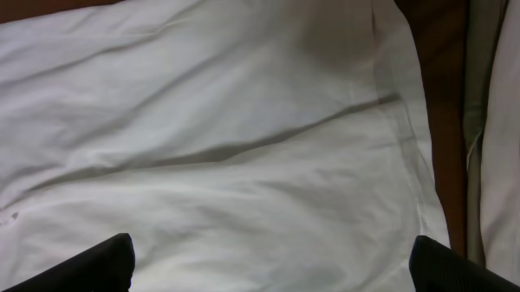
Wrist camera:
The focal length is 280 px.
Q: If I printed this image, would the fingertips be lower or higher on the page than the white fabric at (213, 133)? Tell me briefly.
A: In the image, the fingertips appear lower than the white fabric at (213, 133).
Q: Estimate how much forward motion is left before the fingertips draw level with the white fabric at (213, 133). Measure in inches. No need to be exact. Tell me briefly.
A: Approximately 6 inches.
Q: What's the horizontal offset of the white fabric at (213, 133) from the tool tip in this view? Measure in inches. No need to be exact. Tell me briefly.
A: About 2 inches left, I think.
